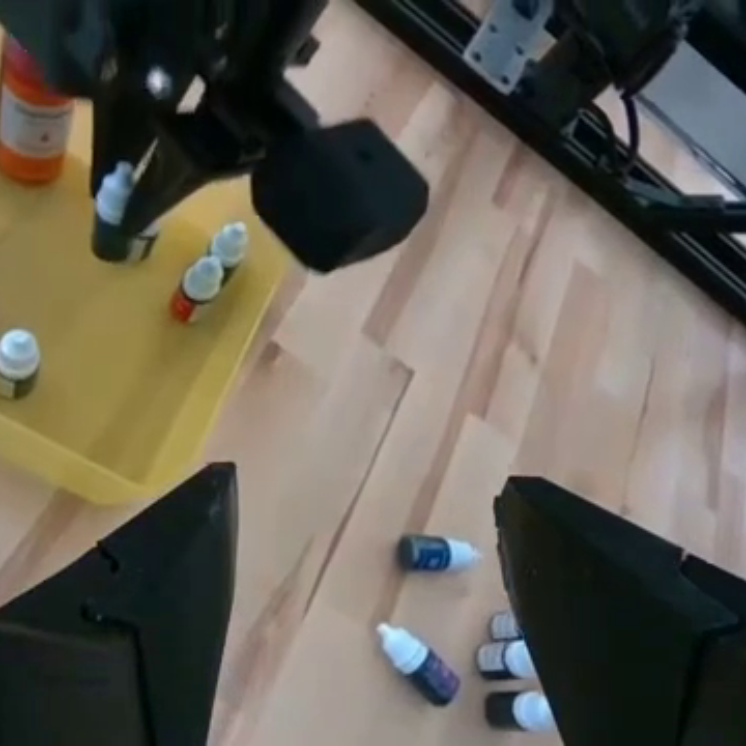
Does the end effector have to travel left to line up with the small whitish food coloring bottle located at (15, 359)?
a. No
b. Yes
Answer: b.
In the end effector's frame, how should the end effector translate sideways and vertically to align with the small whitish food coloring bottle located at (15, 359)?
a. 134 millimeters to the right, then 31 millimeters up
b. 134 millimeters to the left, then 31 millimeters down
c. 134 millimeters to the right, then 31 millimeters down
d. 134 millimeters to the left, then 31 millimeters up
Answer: b.
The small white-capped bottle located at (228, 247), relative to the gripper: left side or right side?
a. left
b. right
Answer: a.
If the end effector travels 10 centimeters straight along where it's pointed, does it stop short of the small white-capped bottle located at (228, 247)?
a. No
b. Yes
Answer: b.
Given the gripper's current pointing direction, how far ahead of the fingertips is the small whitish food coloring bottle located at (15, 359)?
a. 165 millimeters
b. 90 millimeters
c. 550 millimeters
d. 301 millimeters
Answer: a.
